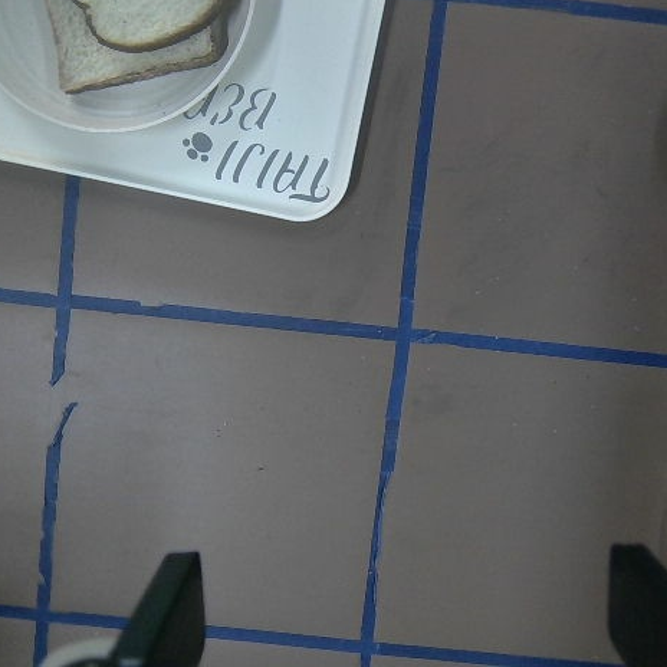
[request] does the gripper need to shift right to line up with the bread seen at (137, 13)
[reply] no
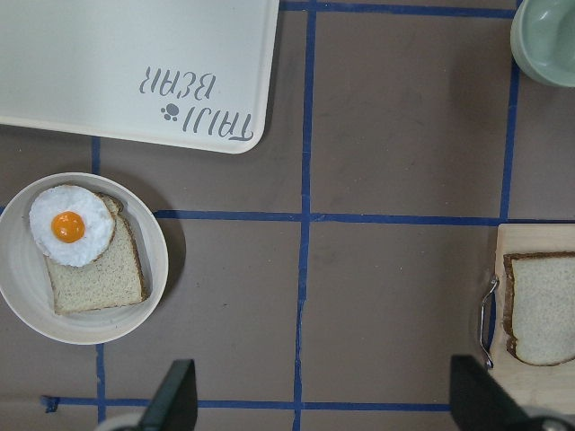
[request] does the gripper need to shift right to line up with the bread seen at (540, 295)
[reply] yes
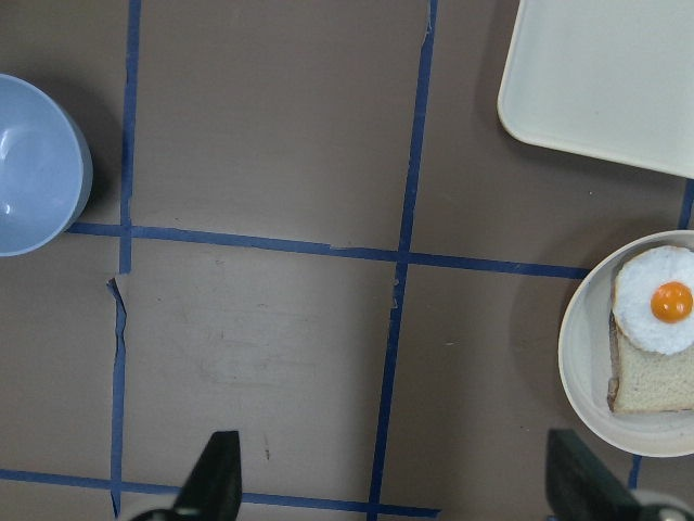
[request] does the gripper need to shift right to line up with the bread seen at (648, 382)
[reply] yes
